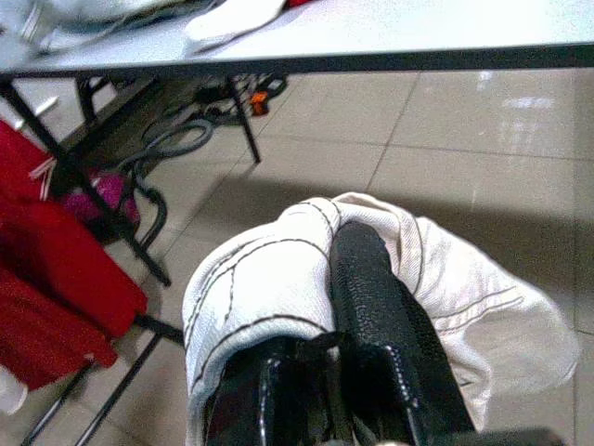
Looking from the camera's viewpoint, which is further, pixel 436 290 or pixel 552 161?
pixel 552 161

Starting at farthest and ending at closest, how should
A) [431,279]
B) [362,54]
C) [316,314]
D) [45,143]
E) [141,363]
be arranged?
[141,363] → [45,143] → [362,54] → [431,279] → [316,314]

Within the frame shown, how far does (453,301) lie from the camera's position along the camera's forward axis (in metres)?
0.108

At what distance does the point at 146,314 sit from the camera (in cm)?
97.8

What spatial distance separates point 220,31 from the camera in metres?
0.329

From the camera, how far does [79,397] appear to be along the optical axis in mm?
865

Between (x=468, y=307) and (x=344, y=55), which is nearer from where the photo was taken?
(x=468, y=307)

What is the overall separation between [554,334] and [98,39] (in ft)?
1.898

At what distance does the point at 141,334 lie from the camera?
0.932 meters

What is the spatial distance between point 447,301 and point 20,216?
0.692 meters

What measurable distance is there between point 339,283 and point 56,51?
608mm

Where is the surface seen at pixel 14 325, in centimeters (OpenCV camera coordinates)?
(-48.7, 18.0, 62.5)

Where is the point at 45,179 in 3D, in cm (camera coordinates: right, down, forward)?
(-43.1, -6.6, 62.2)

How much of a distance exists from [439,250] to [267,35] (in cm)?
27.4

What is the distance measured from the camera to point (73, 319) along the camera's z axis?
0.725m

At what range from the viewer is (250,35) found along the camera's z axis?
1.087ft

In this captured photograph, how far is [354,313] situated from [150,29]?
50.6 cm

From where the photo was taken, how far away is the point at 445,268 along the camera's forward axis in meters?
0.109

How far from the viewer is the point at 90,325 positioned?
783mm

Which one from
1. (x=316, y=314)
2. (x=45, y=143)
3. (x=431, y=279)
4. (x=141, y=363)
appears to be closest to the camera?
(x=316, y=314)

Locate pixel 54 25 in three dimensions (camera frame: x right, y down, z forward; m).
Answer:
(-0.321, -0.249, 0.479)

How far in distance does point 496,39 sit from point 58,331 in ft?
2.645

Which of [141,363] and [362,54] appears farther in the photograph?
[141,363]
